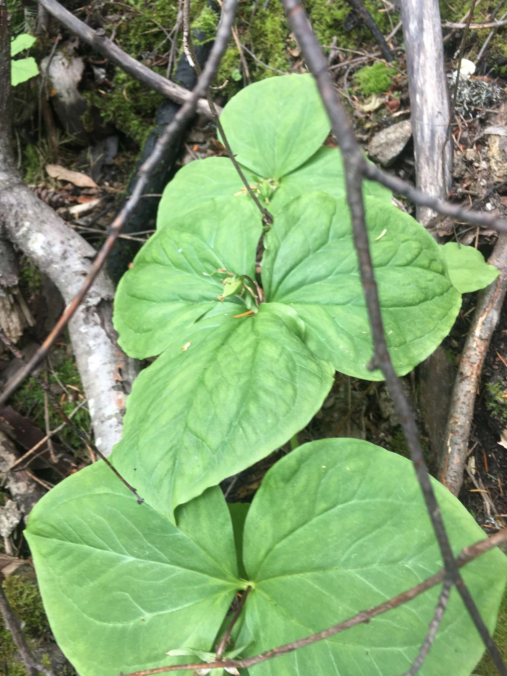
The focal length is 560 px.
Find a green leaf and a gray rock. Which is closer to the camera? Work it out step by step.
Green leaf: at (219, 402), depth ≈ 31.4 cm
Gray rock: at (389, 143), depth ≈ 46.1 cm
Depths: 31.4 < 46.1
Answer: green leaf
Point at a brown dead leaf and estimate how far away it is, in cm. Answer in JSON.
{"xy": [70, 176], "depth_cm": 57.4}
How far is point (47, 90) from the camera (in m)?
0.562
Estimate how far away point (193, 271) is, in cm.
38.4
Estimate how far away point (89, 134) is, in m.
0.583
